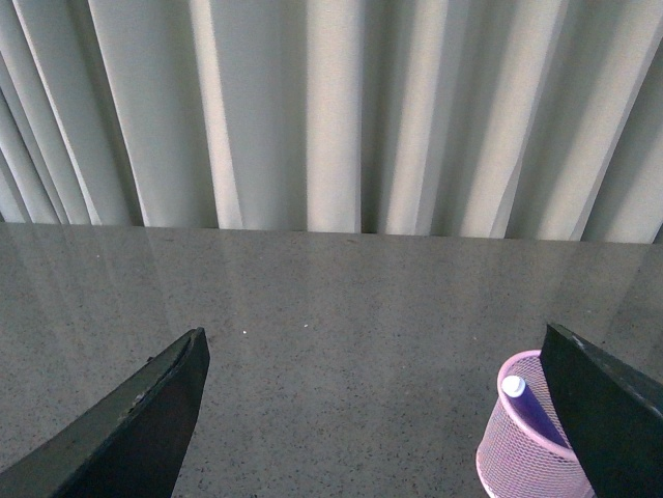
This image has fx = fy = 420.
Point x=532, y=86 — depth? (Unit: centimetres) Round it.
53
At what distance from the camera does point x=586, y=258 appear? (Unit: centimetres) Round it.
63
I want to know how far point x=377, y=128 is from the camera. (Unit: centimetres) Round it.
62
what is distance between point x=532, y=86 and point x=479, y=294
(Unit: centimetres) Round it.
28
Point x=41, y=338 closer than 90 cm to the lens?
yes
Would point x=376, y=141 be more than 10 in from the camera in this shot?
yes
